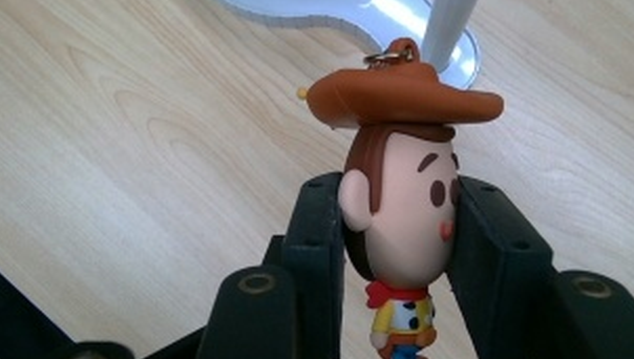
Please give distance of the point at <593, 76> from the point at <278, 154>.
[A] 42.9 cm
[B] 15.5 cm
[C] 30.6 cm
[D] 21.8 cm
[D] 21.8 cm
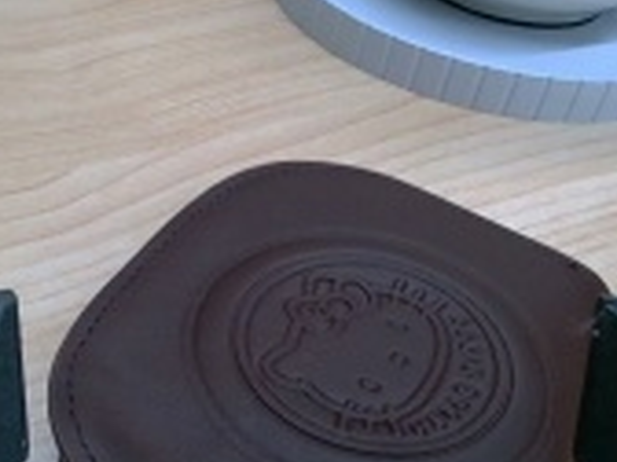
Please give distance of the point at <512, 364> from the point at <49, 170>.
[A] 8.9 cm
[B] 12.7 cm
[B] 12.7 cm
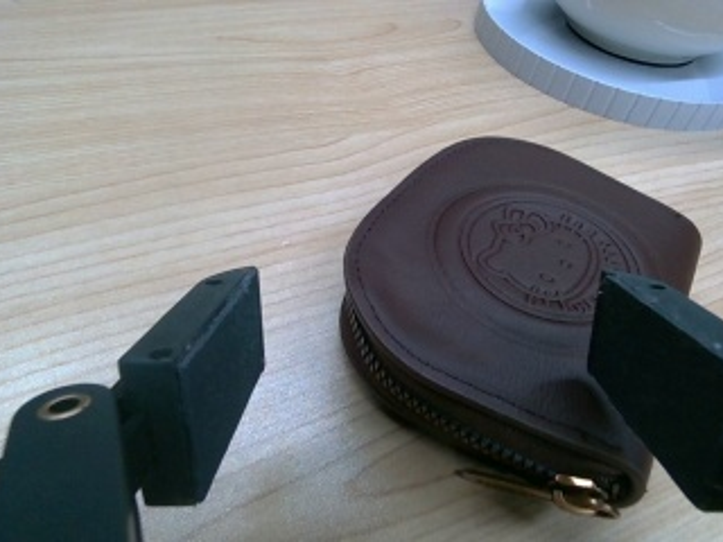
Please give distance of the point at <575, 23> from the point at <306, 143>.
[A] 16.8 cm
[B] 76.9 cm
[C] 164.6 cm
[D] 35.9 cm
[A] 16.8 cm
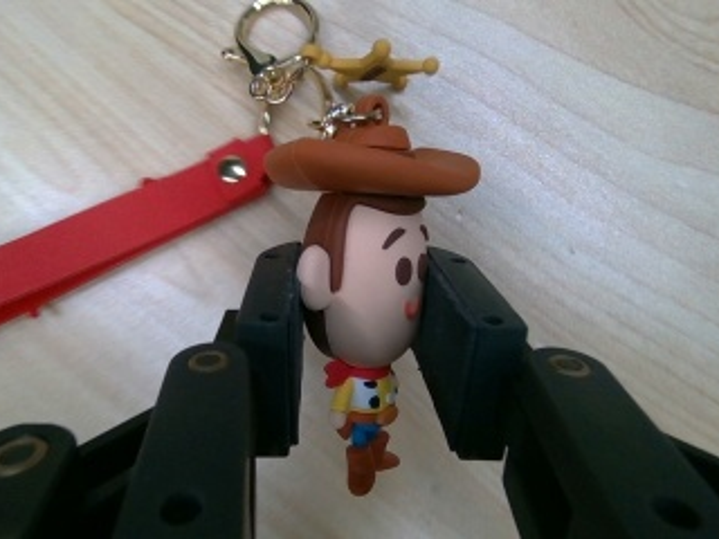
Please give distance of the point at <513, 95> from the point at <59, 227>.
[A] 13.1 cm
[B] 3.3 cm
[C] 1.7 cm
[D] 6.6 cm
[A] 13.1 cm
